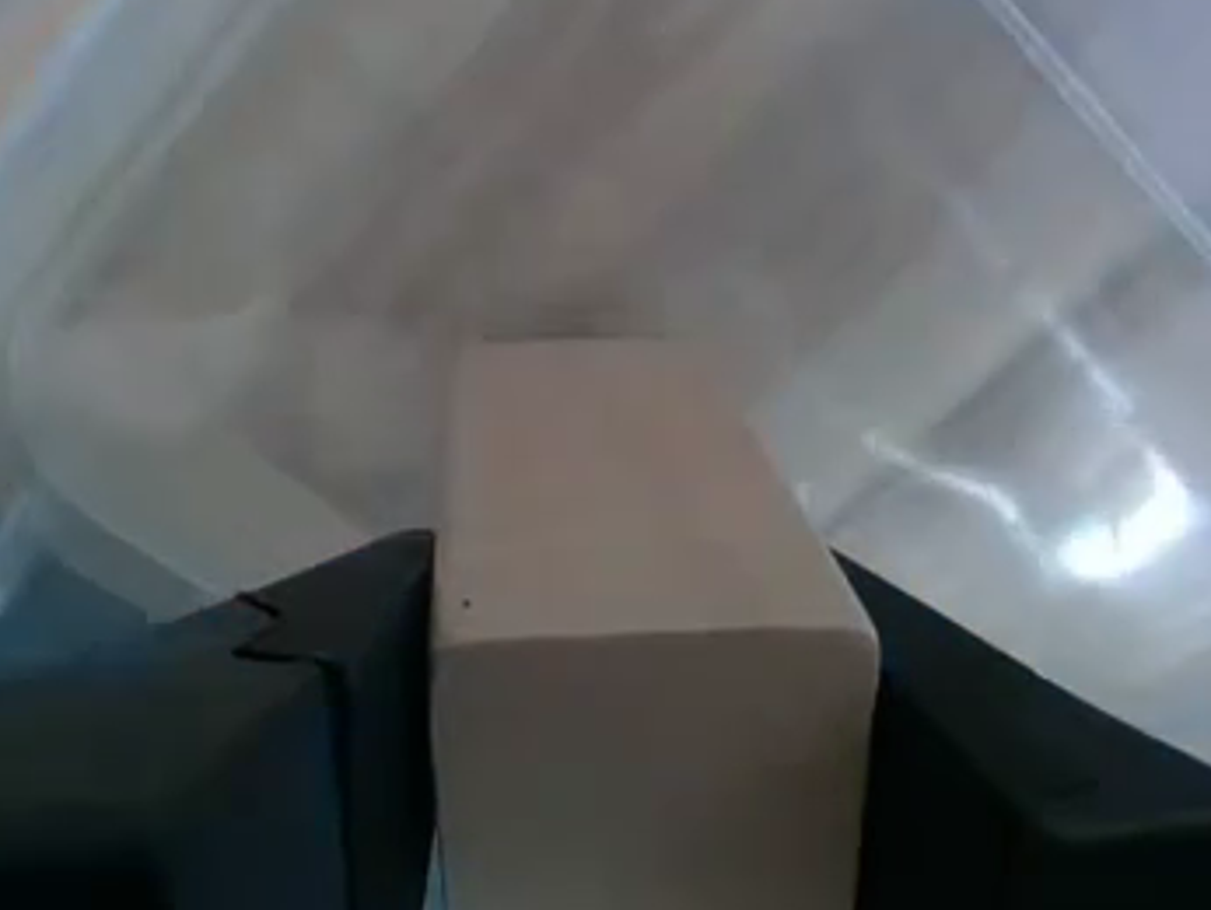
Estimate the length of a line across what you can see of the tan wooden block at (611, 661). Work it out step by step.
True span ≈ 2.9 cm
Endpoints: (432, 661), (876, 661)
Span in pixels = 876 - 432 = 444 px
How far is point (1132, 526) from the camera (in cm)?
16.3
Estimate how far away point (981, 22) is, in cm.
12.9
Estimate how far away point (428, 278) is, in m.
0.137
